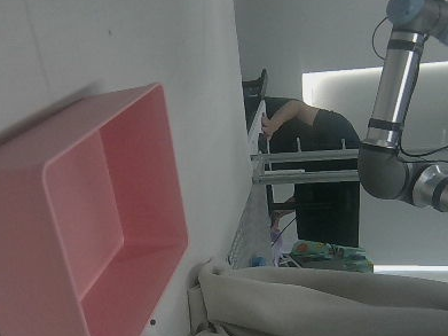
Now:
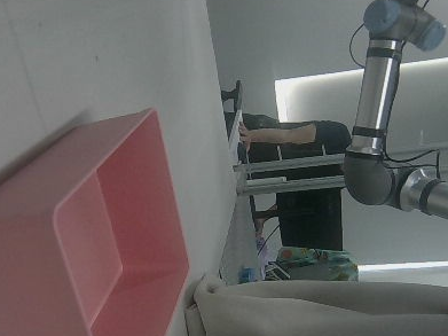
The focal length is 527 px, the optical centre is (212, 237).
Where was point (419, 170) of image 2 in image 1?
[434, 166]
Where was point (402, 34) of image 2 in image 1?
[425, 28]
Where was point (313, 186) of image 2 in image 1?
[329, 178]
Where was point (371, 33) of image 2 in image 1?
[394, 25]
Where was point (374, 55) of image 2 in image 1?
[394, 47]
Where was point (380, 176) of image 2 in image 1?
[394, 169]
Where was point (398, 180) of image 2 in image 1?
[412, 175]
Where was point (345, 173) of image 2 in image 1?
[360, 166]
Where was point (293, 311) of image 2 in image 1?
[295, 297]
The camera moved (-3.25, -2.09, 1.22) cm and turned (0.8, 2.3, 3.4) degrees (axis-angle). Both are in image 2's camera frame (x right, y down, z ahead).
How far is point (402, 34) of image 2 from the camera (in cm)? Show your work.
Same point in image 1: (425, 28)
Lens distortion: small
Without the rotation = (425, 28) rotated by (-0.8, -2.3, -3.4) degrees = (387, 28)
Shift in x = 387 - 402 = -15 px
Pixels from centre = 387 - 212 = 175 px
Depth = (focal length · move right - pixels from centre · move ahead) / shift = (527 · (-3.25) - 175 · 1.22) / (-15) = (-1712.75 - 213.5) / (-15) = -1926.25 / (-15) = 128.4 cm
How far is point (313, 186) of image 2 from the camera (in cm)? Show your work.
Same point in image 1: (329, 178)
Lens distortion: small
Without the rotation = (329, 178) rotated by (-0.8, -2.3, -3.4) degrees = (303, 180)
Shift in x = 303 - 313 = -10 px
Pixels from centre = 303 - 212 = 91 px
Depth = (focal length · move right - pixels from centre · move ahead) / shift = (527 · (-3.25) - 91 · 1.22) / (-10) = (-1712.75 - 111.02) / (-10) = -1823.77 / (-10) = 182.4 cm
